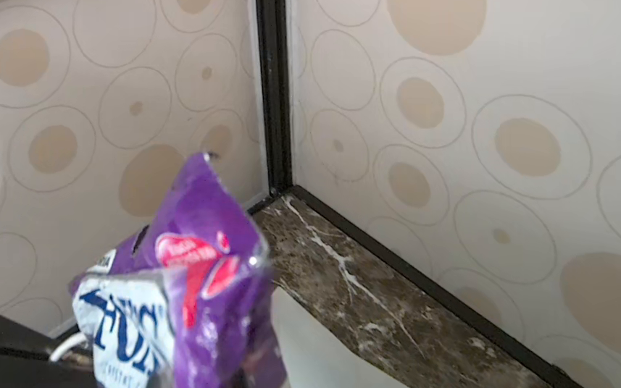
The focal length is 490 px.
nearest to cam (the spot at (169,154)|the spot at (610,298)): spot at (610,298)
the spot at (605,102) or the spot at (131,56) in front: spot at (605,102)
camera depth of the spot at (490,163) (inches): 22
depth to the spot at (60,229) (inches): 22
